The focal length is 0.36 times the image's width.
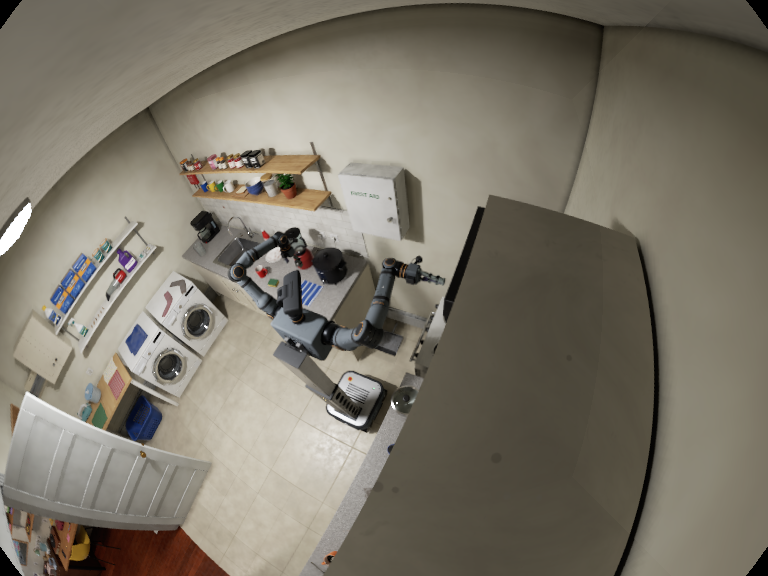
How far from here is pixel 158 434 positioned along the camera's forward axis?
92.74 inches

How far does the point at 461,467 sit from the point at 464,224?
60.53 inches

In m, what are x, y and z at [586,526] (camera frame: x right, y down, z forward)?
(0.235, 0.277, 0.175)

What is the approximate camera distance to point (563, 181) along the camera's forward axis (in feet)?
3.599

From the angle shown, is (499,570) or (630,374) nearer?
(499,570)

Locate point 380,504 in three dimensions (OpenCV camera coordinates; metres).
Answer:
(-0.004, 0.240, 0.244)

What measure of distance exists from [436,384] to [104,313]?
3375 mm

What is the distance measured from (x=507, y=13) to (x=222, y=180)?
8.422 ft

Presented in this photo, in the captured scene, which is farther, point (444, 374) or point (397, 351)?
point (397, 351)

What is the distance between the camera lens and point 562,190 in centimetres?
113.5

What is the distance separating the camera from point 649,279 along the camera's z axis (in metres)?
0.352

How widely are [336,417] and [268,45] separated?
2750 mm

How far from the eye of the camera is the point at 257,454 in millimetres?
2233

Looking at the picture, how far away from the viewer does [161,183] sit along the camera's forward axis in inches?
92.41

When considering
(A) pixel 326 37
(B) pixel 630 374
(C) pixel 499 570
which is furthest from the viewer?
(A) pixel 326 37

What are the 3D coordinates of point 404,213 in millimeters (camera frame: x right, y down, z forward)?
(127, -463, 1690)

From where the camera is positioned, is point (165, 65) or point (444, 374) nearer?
point (444, 374)

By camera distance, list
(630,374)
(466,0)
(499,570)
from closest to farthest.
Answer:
(499,570) → (630,374) → (466,0)

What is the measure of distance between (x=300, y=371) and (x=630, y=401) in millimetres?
1282

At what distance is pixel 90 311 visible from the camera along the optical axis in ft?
5.992

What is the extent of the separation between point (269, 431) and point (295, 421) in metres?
0.311

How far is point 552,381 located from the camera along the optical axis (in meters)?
0.298

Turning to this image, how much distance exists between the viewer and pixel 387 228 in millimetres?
1729
